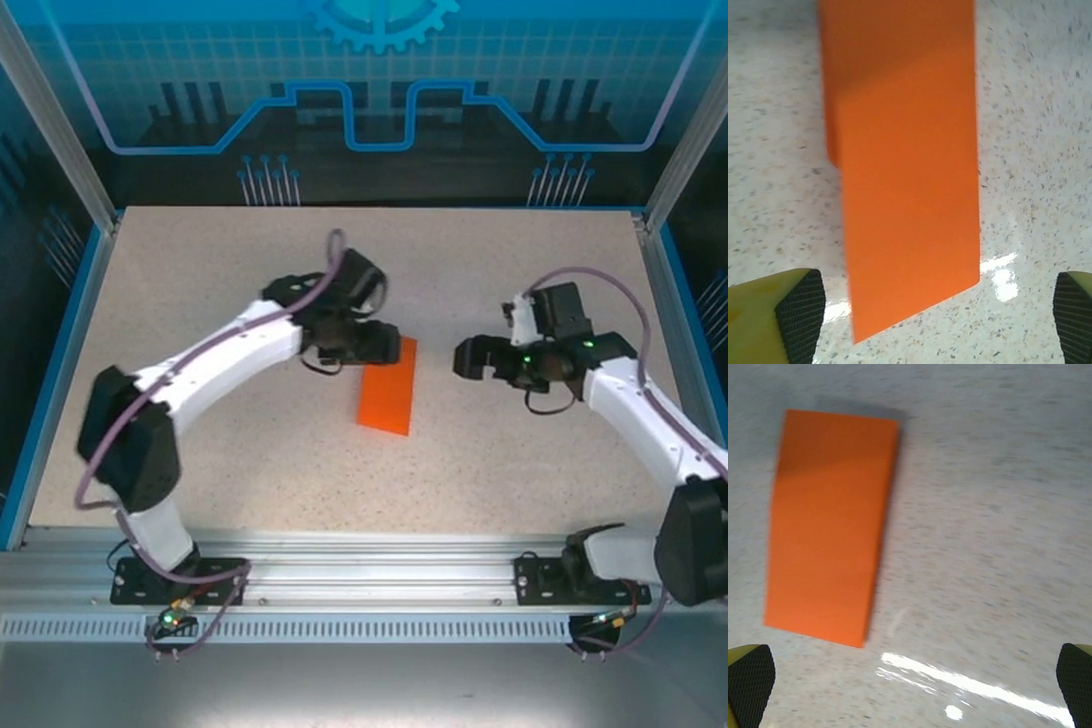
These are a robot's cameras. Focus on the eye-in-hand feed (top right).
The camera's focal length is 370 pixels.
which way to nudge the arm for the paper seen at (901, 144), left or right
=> left
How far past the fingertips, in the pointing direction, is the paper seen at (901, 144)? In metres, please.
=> 0.107 m
